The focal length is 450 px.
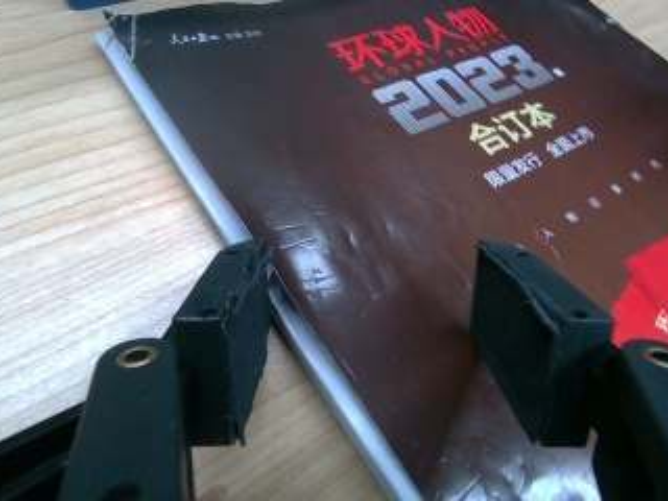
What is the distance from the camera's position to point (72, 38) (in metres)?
0.14

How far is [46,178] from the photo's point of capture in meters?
0.12

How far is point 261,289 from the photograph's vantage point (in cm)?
8.8

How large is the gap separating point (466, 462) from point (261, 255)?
0.06m

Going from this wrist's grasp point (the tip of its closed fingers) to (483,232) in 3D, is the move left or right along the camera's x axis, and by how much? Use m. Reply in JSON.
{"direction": "right", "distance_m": 0.032}

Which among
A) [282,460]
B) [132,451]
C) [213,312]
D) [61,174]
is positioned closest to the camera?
[132,451]

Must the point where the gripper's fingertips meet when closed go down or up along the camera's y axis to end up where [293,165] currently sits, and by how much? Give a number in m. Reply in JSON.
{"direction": "up", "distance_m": 0.030}

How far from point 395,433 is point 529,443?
2.7 cm

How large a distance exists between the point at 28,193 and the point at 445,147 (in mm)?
119

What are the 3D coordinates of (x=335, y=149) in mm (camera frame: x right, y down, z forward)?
(0, -29, 130)

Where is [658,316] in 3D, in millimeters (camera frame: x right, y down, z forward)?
(84, 17, 117)

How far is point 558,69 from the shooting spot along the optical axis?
18.6 centimetres

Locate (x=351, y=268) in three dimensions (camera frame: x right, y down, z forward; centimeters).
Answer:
(0.4, 0.4, 10.3)

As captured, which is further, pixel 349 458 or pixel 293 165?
pixel 293 165

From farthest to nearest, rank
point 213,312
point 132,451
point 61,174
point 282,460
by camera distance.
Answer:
point 61,174, point 282,460, point 213,312, point 132,451

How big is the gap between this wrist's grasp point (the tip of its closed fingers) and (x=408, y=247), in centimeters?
1.3

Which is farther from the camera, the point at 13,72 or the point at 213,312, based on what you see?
the point at 13,72

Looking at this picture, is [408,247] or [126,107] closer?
[408,247]

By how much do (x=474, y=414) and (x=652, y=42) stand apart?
22.2 cm

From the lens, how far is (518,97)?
0.17 m

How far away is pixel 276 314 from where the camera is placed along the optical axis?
0.312ft

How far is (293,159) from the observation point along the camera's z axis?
0.402 feet

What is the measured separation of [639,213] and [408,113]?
0.08m

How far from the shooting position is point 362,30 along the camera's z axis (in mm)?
174

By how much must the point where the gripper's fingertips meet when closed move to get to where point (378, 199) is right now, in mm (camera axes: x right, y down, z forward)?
(4, -21, 7)

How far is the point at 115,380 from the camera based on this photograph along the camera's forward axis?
60mm
